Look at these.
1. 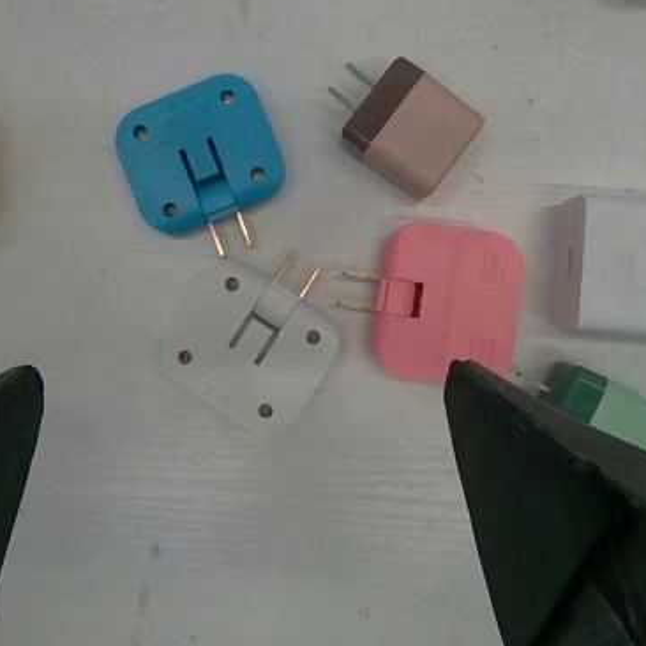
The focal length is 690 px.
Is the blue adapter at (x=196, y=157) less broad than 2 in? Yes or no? no
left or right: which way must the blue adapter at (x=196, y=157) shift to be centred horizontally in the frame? right
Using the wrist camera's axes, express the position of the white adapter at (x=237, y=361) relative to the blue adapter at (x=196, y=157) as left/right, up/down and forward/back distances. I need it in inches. 1 in to the right / 3 in down / 0 in back
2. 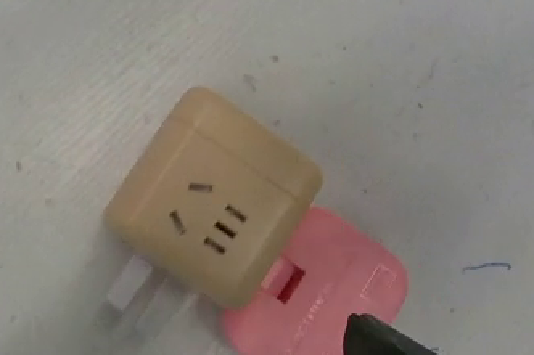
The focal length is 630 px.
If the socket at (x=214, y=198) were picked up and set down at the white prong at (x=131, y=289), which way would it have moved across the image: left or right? left
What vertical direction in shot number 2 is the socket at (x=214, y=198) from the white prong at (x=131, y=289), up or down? up
